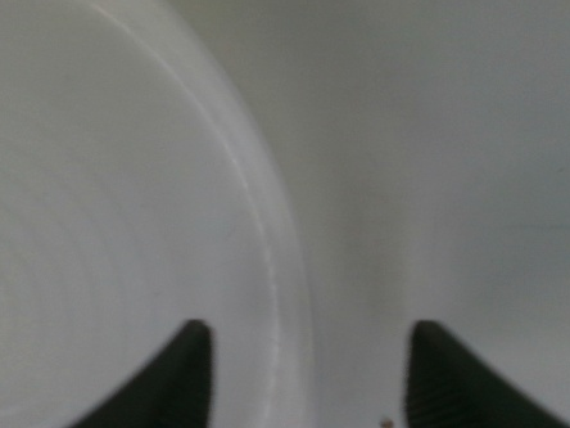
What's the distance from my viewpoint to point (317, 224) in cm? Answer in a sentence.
It's 13.2 centimeters away.

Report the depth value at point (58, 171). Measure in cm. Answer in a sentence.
It's about 13.5 centimeters away.

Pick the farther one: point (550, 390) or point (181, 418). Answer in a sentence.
My answer is point (550, 390).

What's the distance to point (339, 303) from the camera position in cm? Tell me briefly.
13.5 centimeters from the camera.

